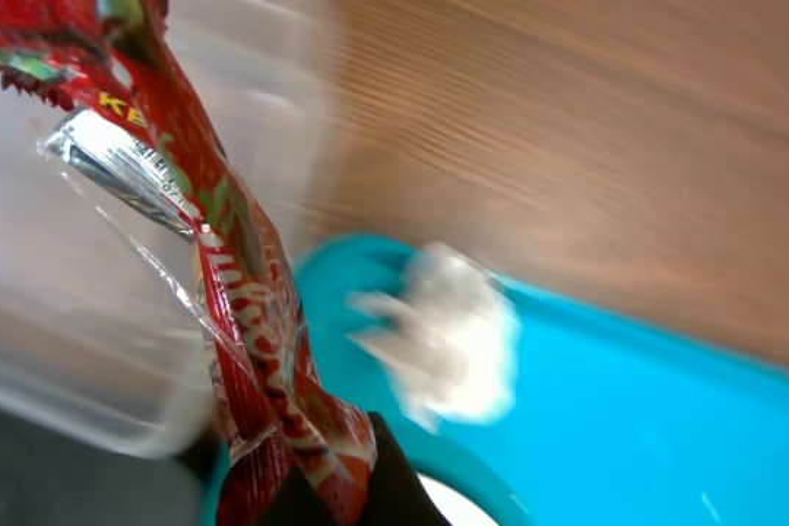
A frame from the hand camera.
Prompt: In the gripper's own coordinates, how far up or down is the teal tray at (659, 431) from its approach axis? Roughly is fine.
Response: In the tool frame, the teal tray's up/down displacement from the approach line is 12cm down.

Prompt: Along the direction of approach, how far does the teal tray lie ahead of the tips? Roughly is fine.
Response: Along the tool axis, the teal tray sits beyond the tool tip by 12cm.

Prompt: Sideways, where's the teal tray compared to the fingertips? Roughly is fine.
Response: Measured left/right from the fingertips, the teal tray sits 17cm right.

